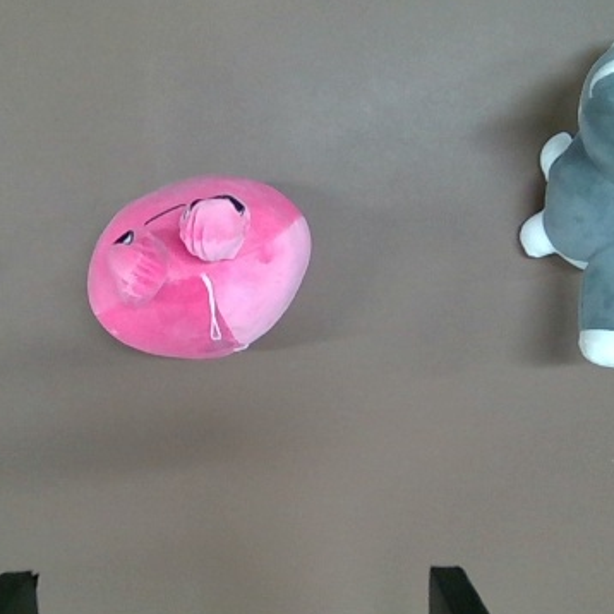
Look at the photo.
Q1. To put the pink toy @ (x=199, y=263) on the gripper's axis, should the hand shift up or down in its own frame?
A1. up

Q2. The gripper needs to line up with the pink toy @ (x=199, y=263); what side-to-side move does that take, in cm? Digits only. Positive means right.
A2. -4.3

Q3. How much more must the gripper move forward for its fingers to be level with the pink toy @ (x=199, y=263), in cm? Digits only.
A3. 33.0

